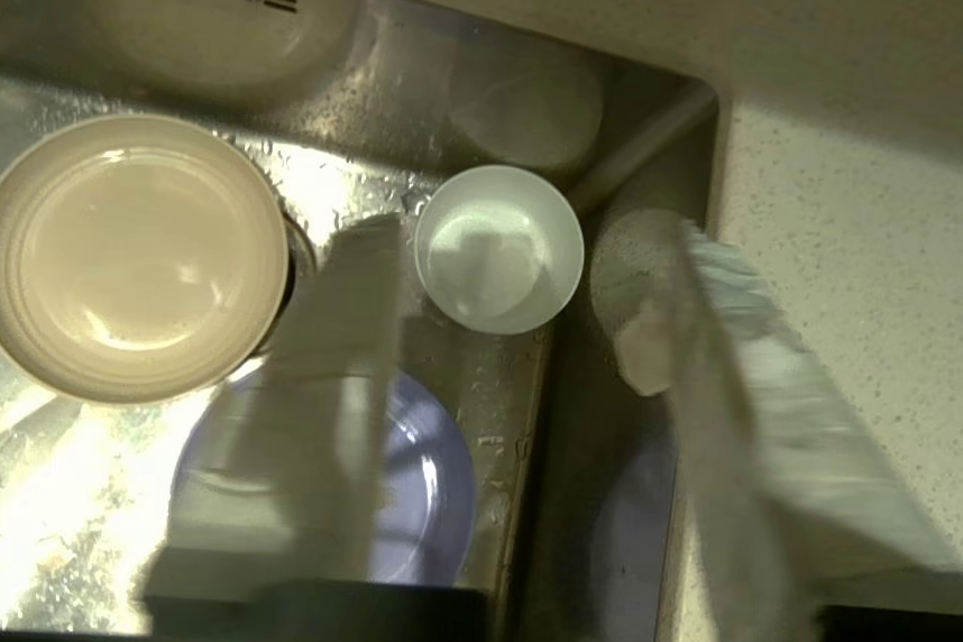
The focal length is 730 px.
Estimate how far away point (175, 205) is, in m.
0.505
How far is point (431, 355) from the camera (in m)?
0.535
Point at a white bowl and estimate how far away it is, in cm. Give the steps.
Pixel: (498, 248)
Opposite edges: (499, 165), (499, 335)
Apparent size = 335 - 165 = 170 px
Real size ≈ 12.2 cm
Distance = focal length × real size / apparent size = 730 × 12.2 / 170 = 52.4 cm
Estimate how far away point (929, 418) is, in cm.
36.0
